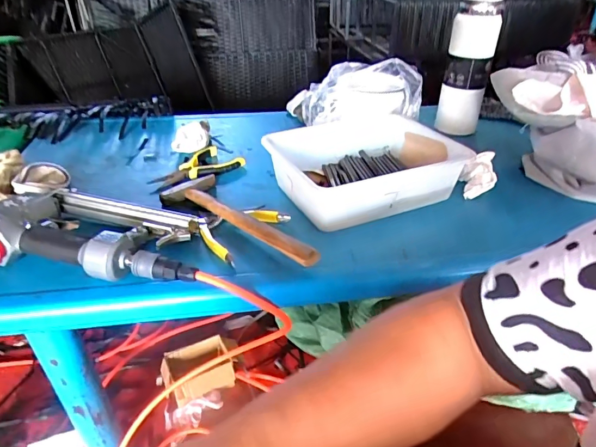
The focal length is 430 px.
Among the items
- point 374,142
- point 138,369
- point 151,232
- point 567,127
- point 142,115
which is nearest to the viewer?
point 151,232

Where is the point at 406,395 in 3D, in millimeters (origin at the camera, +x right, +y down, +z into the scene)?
(66, 103, 261)

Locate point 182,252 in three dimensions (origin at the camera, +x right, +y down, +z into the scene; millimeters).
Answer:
(-140, 35, 517)

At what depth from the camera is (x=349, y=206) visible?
0.56 meters

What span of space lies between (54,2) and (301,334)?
175.8 centimetres

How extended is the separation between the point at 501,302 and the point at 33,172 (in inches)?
27.09

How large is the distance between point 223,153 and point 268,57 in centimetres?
153.7

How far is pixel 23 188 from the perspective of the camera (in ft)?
2.07

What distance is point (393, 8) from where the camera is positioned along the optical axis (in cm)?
171.4

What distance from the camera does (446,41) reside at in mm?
1590

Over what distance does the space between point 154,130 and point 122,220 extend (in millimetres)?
362

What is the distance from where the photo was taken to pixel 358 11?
1721 mm

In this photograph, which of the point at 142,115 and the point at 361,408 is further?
the point at 142,115

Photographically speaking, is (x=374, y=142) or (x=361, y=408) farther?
(x=374, y=142)

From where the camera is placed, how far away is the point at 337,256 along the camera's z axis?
54.4 centimetres

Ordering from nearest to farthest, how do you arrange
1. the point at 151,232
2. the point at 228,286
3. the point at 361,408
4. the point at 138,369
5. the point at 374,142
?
the point at 361,408, the point at 228,286, the point at 151,232, the point at 374,142, the point at 138,369

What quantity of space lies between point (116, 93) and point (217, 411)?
135.8 cm

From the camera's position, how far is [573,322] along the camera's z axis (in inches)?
8.96

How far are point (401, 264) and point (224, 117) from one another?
566mm

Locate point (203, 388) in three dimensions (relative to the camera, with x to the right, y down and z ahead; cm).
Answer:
(-19.5, 34.1, 89.3)

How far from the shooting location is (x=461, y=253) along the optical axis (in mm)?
566

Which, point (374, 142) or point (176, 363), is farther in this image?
point (176, 363)

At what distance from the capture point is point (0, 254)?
0.49m
